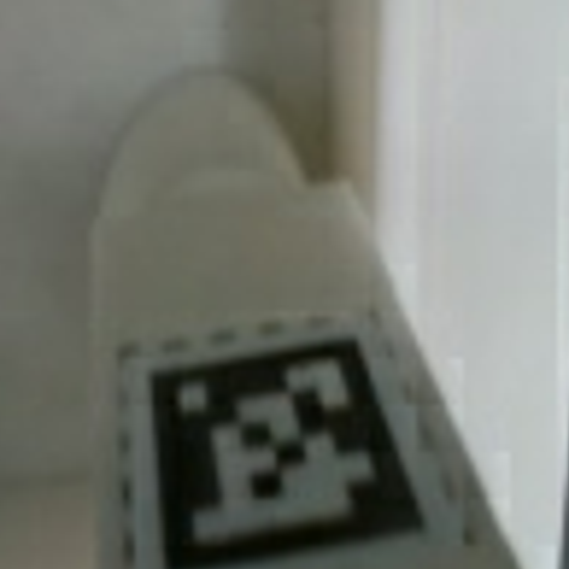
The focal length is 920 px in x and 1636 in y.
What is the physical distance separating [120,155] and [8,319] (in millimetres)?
23

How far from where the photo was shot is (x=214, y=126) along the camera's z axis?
4.99 inches

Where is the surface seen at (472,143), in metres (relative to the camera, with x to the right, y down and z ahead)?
(0.023, -0.010, 0.119)

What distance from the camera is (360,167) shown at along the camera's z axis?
12.5cm

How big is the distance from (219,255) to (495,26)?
3.8 centimetres

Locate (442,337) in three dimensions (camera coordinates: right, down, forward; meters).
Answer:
(0.021, 0.004, 0.124)

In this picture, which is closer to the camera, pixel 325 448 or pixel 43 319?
pixel 325 448

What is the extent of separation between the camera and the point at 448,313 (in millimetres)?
124

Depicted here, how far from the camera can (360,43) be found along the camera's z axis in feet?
0.40

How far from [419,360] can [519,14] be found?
0.123ft

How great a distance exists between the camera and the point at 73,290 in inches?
5.47

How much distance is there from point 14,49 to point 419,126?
0.06 metres

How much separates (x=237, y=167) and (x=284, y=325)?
27 mm

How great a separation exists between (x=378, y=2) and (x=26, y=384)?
6.4 cm

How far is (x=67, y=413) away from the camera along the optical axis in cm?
14.3

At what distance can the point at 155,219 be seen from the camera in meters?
0.11

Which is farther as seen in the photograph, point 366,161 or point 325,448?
point 366,161

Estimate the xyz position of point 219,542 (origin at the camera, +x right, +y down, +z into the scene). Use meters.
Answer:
(-0.005, 0.012, 0.075)

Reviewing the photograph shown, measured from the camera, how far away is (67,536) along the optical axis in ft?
0.45

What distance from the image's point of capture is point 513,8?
0.383 feet
